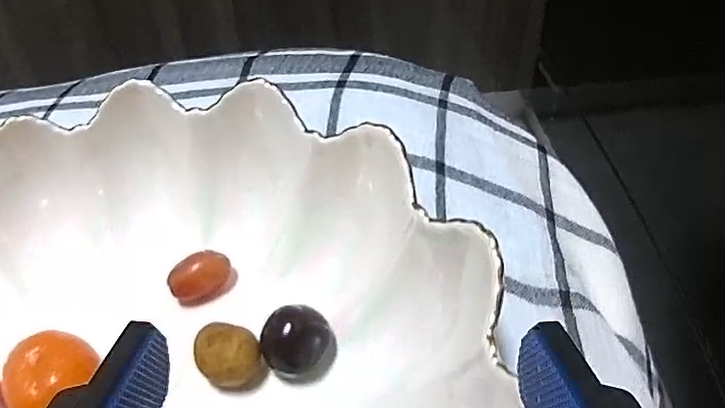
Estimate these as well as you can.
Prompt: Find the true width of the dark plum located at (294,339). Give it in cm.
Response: Looks like 2.8 cm.

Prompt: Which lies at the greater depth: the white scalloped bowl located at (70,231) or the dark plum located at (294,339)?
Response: The white scalloped bowl is the farther one.

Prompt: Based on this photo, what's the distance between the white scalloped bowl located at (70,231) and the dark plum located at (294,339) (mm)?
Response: Somewhere around 126 mm.

